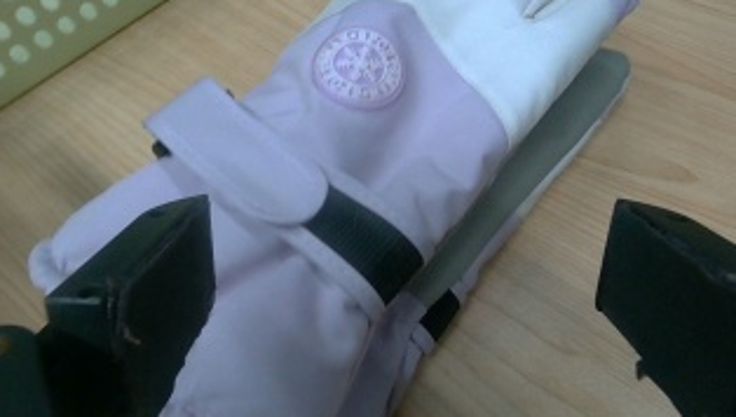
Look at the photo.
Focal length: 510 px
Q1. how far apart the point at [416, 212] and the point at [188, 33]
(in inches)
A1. About 9.0 inches.

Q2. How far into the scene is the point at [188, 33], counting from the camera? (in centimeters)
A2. About 30.3 centimeters.

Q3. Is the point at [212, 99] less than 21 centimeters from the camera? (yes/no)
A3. Yes.

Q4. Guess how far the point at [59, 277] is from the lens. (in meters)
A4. About 0.147 meters.

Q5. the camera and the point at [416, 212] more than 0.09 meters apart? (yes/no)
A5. Yes.

